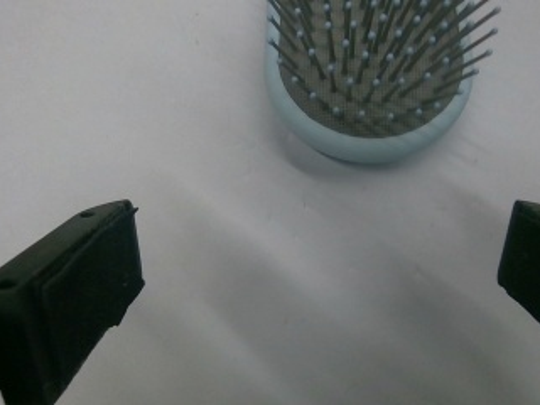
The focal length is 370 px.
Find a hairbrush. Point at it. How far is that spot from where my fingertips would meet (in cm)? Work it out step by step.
Where the fingertips would meet: at (317, 223), depth ≈ 11.2 cm
Hairbrush: at (372, 71), depth ≈ 11.3 cm
Forward = object depth - fingertip depth = 11.3 - 11.2 = 0.1 cm
Right of the fingertips ≈ 1.7 cm
Down from the fingertips ≈ -4.7 cm
Straight-line distance = √(forward² + right² + down²) = √(0.1² + 1.7² + (-4.7)²) = 5.0 cm
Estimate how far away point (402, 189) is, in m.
0.127
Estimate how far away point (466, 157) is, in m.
0.129
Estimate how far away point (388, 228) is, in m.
0.124
